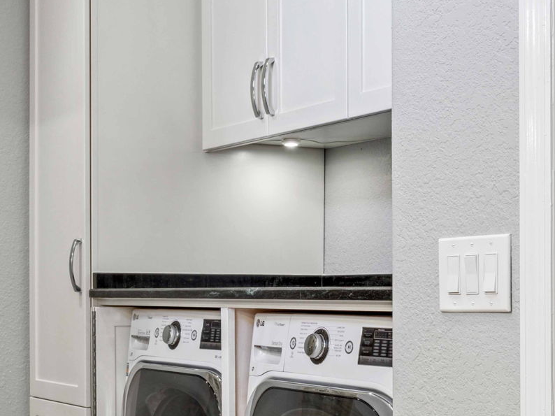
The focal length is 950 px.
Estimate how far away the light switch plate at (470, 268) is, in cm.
124.0
